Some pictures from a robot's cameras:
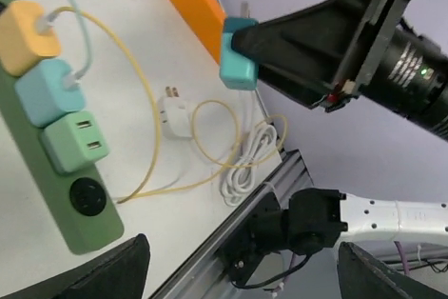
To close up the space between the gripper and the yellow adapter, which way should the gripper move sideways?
left

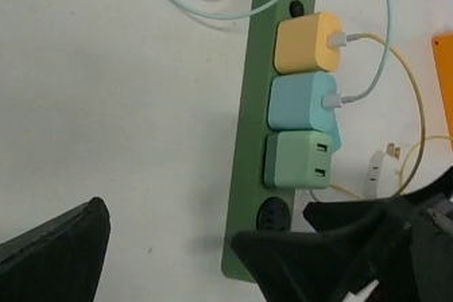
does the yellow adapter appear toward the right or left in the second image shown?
right

